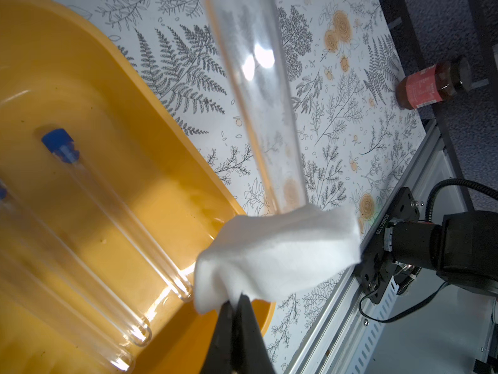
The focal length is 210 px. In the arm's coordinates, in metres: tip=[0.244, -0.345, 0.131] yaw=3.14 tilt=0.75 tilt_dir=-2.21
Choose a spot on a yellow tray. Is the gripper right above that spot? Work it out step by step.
Yellow tray: pixel (27, 69)
Spot straight below the gripper: (175, 258)
Offset right in the image ≈ -0.101 m
Offset up in the image ≈ 0.124 m
Image right, in the arm's axes = (cos(yaw), sin(yaw)) = (cos(3.14), sin(3.14)) = (-1.000, 0.002)
Image up, in the arm's axes = (-sin(yaw), cos(yaw)) = (-0.002, -1.000)
Move = offset right × image right + offset up × image up = -0.101 × (-1.000, 0.002) + 0.124 × (-0.002, -1.000) = (0.101, -0.124) m
Target = tip + move = (0.244, -0.345) + (0.101, -0.124) = (0.345, -0.469) m
Distance to move = √(0.101² + (-0.124)²) = 0.160 m
Lined up (within 0.02 m)? 0.160 ≥ 0.02, so no
